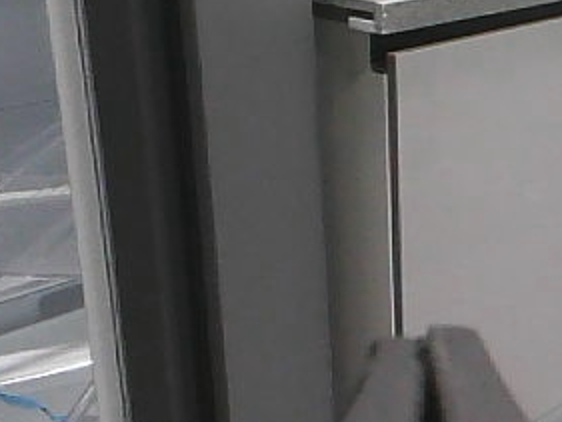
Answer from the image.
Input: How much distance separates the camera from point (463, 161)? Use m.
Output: ~1.415 m
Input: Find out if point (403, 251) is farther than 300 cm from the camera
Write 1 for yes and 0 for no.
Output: 0
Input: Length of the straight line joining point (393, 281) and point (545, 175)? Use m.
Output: ~0.362 m
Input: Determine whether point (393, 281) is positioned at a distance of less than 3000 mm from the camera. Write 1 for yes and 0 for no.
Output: 1
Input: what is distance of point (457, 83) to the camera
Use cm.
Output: ~136.8 cm
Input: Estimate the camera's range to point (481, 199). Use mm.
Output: ~1454 mm
